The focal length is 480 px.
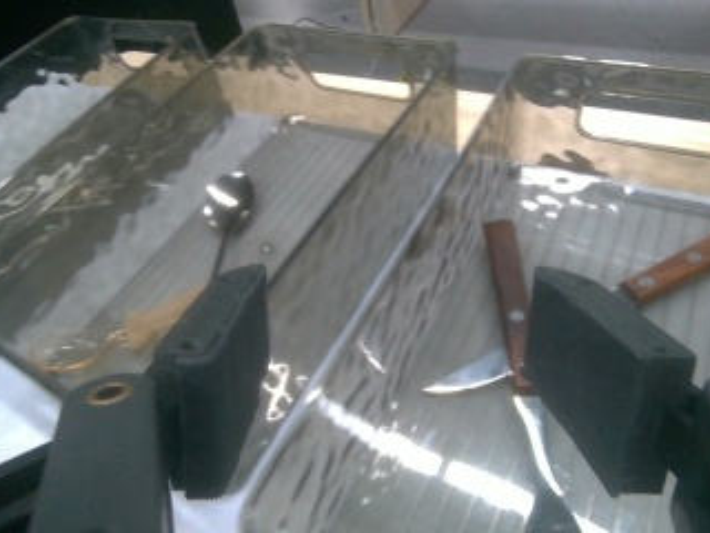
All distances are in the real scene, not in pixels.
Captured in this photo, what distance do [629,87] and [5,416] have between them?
1.232 ft

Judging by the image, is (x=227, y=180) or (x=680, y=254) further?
(x=227, y=180)

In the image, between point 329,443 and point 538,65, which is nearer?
point 329,443

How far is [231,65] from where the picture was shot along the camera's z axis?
1.091 ft

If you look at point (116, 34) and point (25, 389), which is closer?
point (25, 389)

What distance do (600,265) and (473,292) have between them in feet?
0.225

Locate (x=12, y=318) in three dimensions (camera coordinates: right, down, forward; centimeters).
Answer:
(-18.1, 2.8, 25.2)

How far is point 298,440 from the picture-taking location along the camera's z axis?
6.01 inches

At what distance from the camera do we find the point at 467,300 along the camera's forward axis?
25.9 centimetres

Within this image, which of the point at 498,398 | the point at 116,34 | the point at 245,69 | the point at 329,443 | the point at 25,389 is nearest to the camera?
the point at 329,443

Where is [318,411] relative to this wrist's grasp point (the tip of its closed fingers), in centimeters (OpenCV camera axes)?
(-2.1, 4.1, 4.7)

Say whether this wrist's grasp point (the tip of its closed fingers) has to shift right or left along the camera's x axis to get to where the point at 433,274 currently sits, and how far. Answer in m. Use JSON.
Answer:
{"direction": "right", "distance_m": 0.028}

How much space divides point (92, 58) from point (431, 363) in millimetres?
418

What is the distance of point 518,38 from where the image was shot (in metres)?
1.666

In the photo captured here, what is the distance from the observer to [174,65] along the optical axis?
1.147 ft

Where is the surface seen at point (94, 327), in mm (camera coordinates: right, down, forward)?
(-157, 37, 290)

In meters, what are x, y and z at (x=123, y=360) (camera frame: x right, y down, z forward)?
(-0.130, 0.053, 0.271)

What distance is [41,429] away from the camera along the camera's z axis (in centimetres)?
25.7

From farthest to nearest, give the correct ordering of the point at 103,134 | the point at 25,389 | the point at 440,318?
the point at 103,134 > the point at 25,389 > the point at 440,318

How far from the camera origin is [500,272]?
0.244 meters

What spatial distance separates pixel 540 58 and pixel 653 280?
0.126 m

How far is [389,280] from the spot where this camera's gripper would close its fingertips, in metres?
0.071

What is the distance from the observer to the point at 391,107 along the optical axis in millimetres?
339

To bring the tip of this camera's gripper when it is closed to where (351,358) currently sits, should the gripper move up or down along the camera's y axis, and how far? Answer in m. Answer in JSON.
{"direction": "down", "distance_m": 0.026}

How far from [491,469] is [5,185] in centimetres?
29.6

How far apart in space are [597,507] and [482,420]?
2.11 inches

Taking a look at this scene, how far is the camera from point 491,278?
10.46 inches
